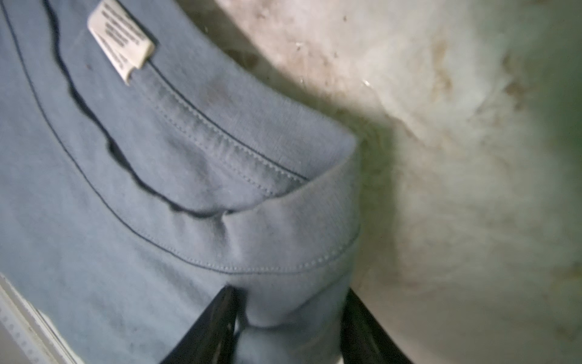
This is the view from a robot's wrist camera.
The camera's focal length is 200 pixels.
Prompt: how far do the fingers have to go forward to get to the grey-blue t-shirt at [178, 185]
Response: 14 millimeters

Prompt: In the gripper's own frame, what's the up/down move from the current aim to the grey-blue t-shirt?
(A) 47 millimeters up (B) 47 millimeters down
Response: (A)

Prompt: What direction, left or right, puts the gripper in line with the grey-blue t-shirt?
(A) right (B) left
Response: (B)

